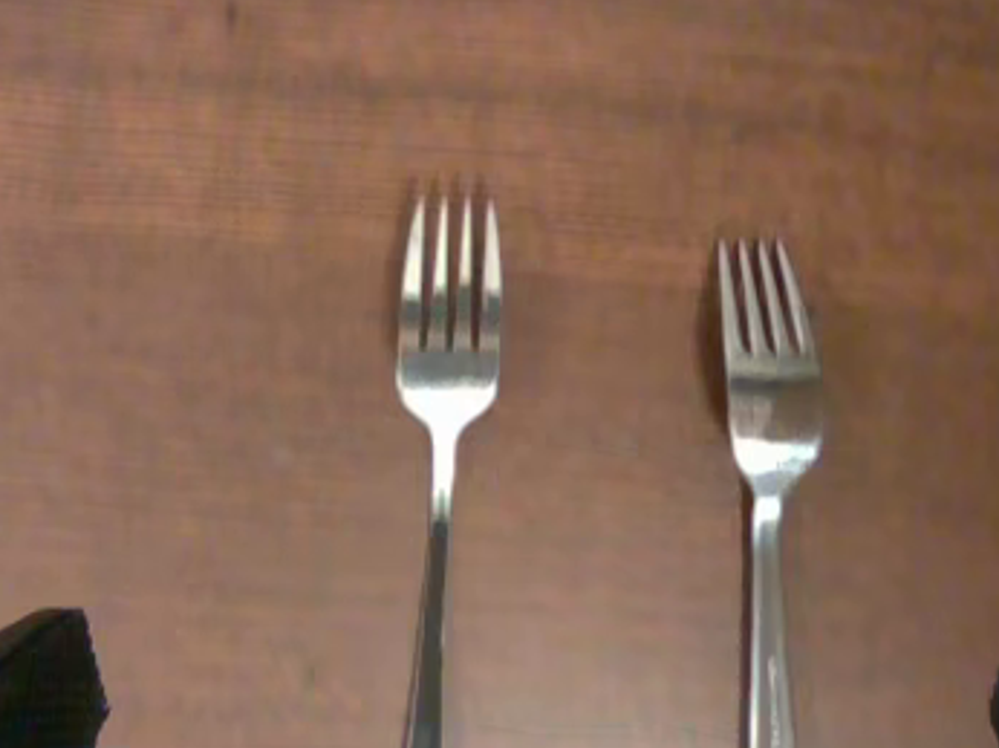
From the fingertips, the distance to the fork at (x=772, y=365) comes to seven inches.
